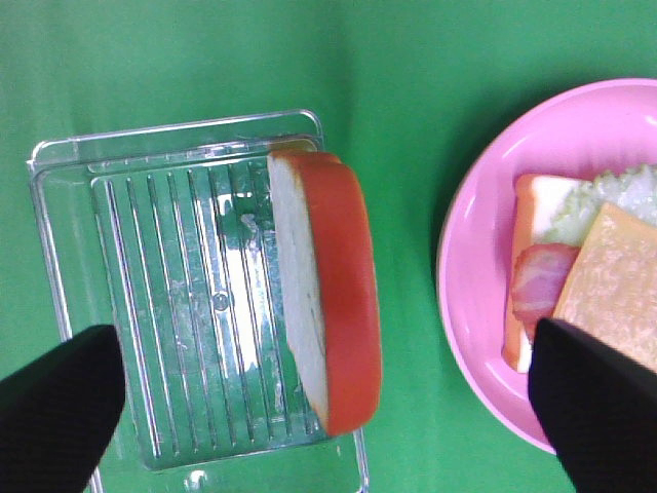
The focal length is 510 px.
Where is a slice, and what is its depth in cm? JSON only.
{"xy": [320, 213], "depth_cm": 15.8}
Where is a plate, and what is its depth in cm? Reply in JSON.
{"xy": [596, 127], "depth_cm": 28.8}
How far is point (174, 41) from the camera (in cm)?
27.6
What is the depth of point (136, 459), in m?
0.295
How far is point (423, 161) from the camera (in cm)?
29.2
